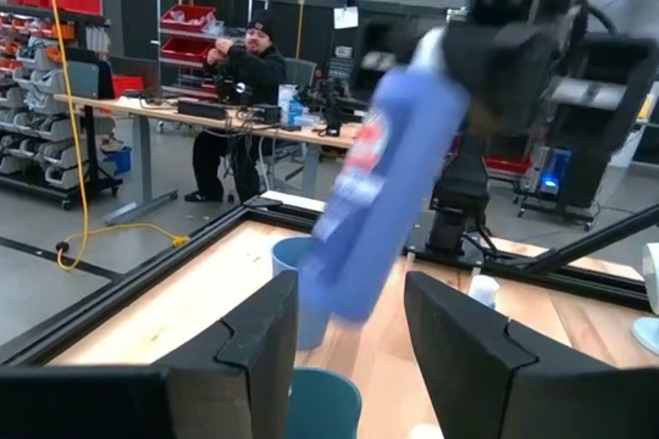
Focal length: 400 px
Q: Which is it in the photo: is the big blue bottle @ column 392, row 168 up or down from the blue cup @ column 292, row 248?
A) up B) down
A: A
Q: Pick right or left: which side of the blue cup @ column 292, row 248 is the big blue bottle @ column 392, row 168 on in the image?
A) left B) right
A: B
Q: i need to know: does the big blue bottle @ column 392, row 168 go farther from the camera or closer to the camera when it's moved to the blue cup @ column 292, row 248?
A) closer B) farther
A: B
